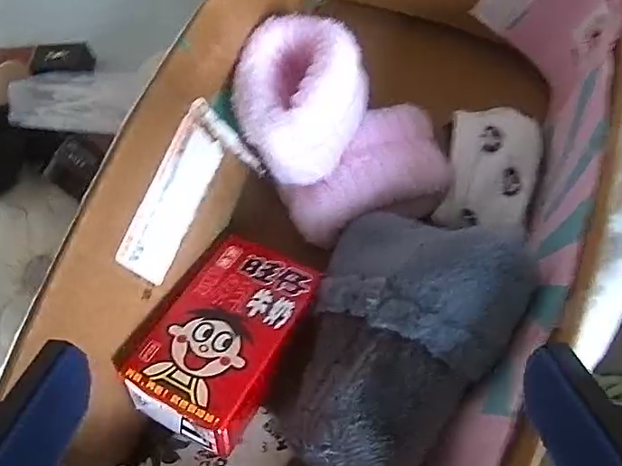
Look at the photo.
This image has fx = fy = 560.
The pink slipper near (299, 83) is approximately 5.6 cm in width.
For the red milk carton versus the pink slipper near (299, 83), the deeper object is the pink slipper.
